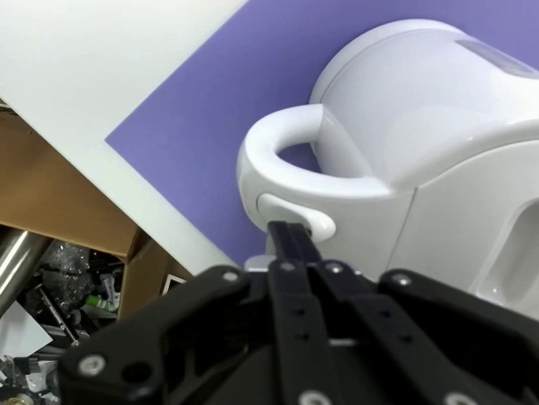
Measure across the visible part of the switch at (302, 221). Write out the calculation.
Actual size ≈ 3.8 cm
Edges: (256, 205), (335, 233)
Size in pixels = √((335 − 256)² + (233 − 205)²) = 84 px
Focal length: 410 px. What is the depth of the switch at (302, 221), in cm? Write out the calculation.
Distance from the camera = focal length × actual size ÷ size in pixels = 410 × 3.8 ÷ 84 = 18.5 cm
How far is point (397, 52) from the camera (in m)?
0.247
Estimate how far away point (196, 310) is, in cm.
10.4
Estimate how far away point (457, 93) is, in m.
0.180
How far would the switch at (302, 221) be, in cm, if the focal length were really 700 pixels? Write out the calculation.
Distance from the camera = focal length × actual size ÷ size in pixels = 700 × 3.8 ÷ 84 = 31.7 cm
